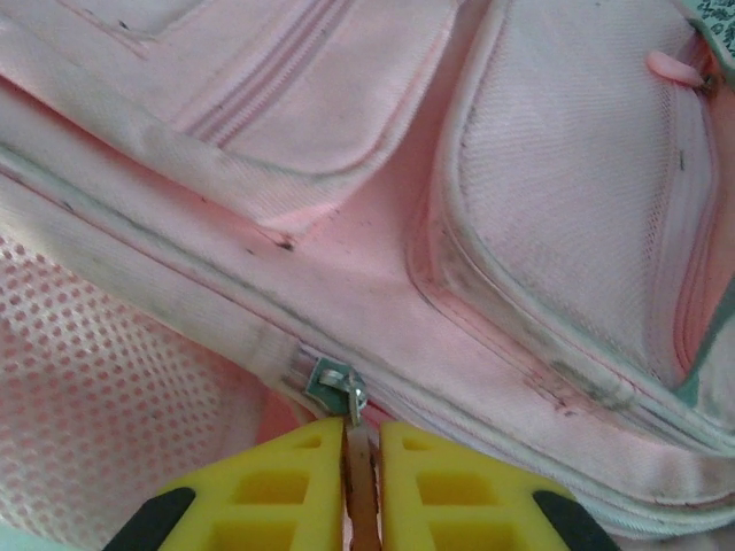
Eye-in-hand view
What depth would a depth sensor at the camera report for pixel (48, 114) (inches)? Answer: 3.6
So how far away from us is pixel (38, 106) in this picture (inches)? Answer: 3.6
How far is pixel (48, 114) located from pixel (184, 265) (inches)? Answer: 1.6
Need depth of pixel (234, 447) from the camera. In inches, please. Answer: 4.0
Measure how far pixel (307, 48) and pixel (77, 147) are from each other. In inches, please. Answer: 2.7
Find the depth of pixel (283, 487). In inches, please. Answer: 2.8
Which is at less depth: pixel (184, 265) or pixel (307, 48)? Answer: pixel (184, 265)
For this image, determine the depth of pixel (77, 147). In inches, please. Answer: 3.6
